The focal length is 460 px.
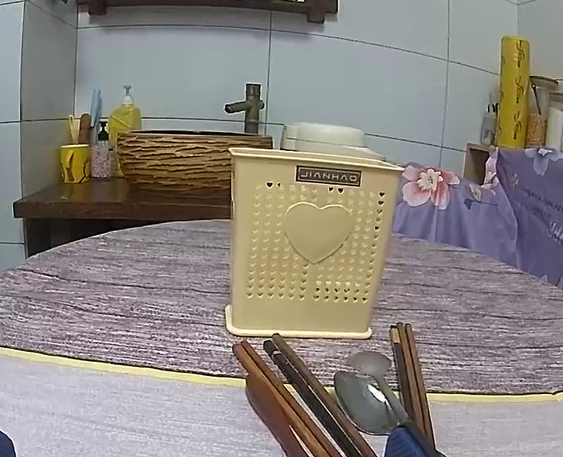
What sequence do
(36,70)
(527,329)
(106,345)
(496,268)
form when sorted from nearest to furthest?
(106,345), (527,329), (496,268), (36,70)

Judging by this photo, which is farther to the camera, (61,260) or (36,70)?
(36,70)

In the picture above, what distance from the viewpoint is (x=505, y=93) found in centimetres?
127.5

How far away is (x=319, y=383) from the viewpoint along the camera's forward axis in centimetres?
32.2

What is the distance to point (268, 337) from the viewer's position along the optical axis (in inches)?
15.46

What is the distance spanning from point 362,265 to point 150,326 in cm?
19.3

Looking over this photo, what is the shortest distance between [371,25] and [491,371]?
4.186 ft

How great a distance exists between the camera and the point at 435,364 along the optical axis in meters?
0.37

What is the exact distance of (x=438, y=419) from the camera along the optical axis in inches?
11.58

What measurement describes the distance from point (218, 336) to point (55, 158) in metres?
1.00

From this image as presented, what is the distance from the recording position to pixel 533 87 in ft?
4.14

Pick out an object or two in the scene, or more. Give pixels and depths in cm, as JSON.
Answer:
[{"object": "cream perforated utensil holder", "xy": [310, 242], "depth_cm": 37.8}]

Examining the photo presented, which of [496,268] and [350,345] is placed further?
[496,268]

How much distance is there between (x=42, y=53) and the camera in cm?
101.0

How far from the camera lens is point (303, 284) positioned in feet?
1.28

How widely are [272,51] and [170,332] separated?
117.0cm

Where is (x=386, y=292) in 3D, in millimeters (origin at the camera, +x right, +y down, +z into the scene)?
(126, 72, 536)

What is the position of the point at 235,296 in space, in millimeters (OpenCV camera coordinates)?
(-39, 57, 387)
